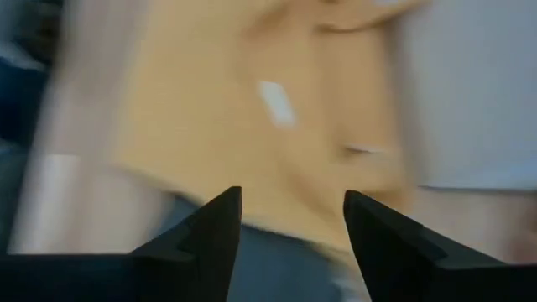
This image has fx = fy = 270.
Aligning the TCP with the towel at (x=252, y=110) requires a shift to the left.
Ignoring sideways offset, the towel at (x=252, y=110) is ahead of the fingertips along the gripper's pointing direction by 21.6 cm.
